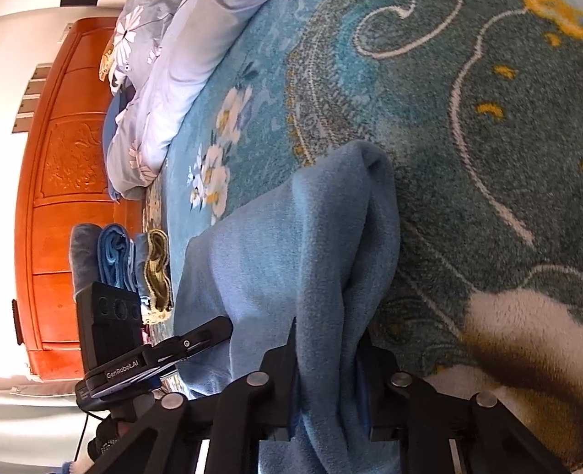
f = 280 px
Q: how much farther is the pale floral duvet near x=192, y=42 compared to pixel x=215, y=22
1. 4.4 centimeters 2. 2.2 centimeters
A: 1
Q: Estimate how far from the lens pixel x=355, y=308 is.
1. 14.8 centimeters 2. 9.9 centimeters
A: 2
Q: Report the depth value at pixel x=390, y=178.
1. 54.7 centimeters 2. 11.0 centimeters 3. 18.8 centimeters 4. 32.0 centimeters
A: 2
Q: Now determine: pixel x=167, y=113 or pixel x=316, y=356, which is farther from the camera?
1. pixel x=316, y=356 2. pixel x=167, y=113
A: 2
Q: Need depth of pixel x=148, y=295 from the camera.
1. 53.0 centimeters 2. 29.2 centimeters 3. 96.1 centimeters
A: 1
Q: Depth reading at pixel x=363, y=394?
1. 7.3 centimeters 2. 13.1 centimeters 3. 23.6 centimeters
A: 1
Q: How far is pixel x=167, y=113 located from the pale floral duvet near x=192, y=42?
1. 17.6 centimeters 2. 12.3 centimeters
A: 1
